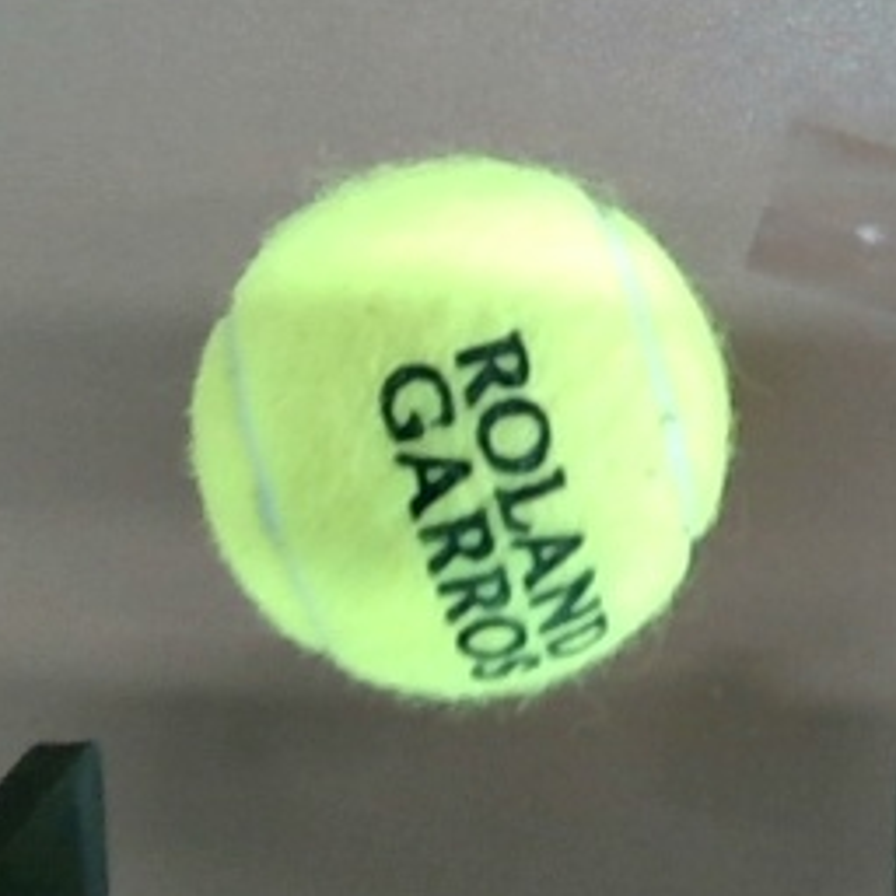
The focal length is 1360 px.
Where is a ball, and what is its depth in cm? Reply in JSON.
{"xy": [463, 428], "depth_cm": 14.5}
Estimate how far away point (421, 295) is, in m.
0.149
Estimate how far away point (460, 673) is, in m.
0.158
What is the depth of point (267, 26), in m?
0.205
